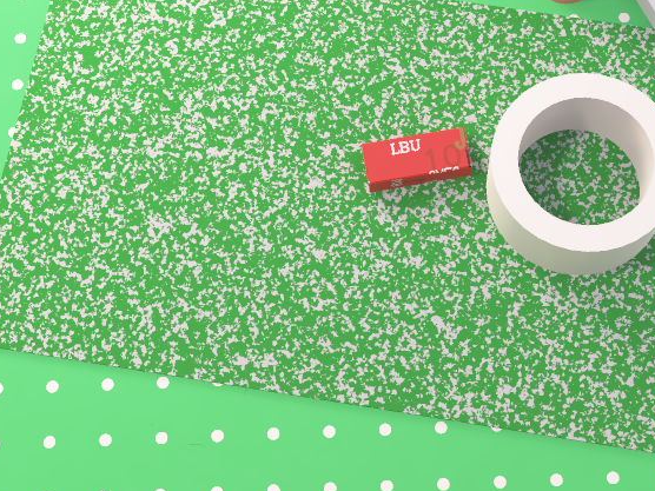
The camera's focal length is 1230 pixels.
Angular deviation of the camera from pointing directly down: 17°
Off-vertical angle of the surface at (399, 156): 90°
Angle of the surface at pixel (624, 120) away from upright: 0°
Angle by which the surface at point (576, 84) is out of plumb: 90°
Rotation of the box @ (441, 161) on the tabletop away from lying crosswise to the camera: 9°
